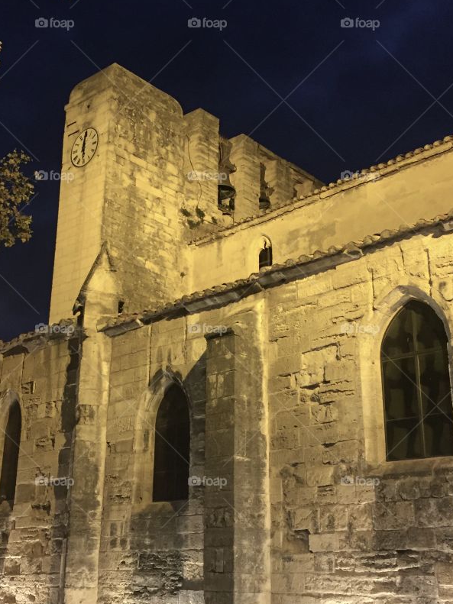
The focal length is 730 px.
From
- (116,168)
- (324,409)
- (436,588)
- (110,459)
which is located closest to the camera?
(436,588)

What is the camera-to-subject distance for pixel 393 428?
937 cm

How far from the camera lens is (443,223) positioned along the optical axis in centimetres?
904

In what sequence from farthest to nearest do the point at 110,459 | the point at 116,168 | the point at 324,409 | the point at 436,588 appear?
the point at 116,168 → the point at 110,459 → the point at 324,409 → the point at 436,588

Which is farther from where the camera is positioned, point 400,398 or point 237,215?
point 237,215

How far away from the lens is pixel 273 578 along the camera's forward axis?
9710mm

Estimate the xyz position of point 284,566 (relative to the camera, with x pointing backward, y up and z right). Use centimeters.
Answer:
(-963, -344, 75)

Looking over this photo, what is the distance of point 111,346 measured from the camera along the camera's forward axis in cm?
1303

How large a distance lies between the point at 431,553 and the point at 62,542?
621cm

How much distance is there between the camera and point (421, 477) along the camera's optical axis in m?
8.66

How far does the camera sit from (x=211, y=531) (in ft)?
31.9

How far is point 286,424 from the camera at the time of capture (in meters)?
10.1

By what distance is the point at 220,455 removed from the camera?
991cm

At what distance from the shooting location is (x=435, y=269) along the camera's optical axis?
9.21 metres

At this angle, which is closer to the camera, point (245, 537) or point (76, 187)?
point (245, 537)

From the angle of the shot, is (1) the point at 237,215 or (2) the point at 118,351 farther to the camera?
(1) the point at 237,215

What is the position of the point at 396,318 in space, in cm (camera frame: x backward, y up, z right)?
(-972, -22, 222)

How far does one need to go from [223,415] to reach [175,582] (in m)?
2.75

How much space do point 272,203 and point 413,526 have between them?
1062 cm

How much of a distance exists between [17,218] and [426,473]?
6.24 metres

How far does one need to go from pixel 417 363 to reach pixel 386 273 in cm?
121

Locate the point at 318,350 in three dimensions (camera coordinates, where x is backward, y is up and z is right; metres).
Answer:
(-10.09, -0.66, 1.25)

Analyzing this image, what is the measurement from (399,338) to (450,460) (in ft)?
5.62
